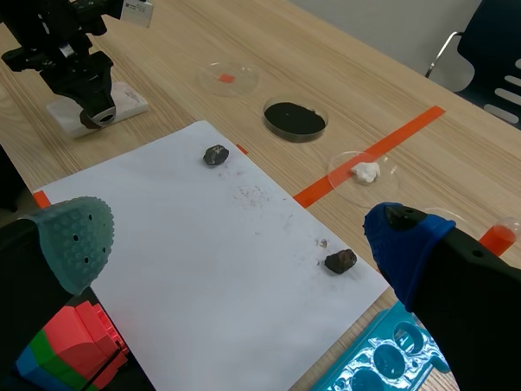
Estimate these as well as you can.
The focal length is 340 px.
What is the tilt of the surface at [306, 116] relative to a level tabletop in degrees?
4

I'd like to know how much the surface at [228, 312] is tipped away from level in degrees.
1

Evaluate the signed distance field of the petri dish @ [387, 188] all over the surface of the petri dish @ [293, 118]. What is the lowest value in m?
0.037

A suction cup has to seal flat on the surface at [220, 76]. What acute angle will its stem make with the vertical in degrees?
0

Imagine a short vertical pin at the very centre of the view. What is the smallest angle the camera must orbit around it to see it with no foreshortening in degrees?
50

